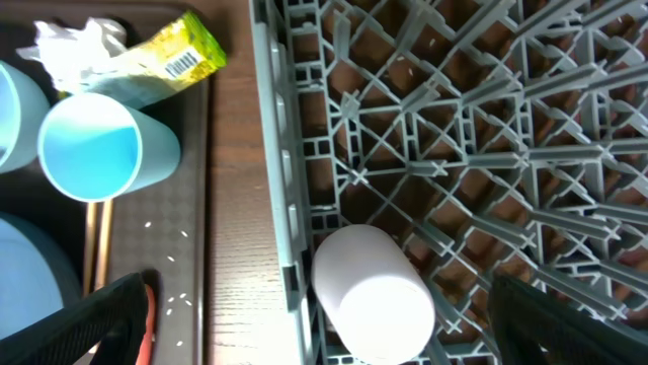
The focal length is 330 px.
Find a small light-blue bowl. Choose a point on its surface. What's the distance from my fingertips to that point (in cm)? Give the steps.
Where the fingertips would meet: at (320, 301), depth ≈ 9.5 cm
Small light-blue bowl: at (23, 100), depth ≈ 28.2 cm
Forward = object depth - fingertip depth = 28.2 - 9.5 = 18.7 cm
Right of the fingertips ≈ -25.8 cm
Down from the fingertips ≈ -10.4 cm
Total distance = √(forward² + right² + down²) = √(18.7² + (-25.8)² + (-10.4)²) = 33.5 cm
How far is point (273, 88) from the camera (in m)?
0.214
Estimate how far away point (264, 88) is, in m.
0.210
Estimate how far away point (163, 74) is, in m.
0.265
